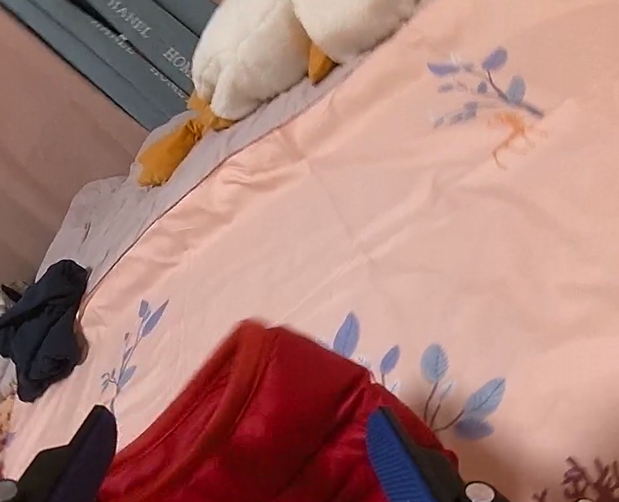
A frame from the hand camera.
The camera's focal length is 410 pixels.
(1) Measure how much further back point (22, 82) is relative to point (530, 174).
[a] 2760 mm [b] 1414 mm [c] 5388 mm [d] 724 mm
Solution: [d] 724 mm
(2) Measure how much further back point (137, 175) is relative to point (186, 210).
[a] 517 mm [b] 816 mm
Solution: [a] 517 mm
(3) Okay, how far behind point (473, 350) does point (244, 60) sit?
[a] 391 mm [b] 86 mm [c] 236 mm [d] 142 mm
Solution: [a] 391 mm
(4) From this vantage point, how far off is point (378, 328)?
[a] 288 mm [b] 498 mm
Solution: [a] 288 mm
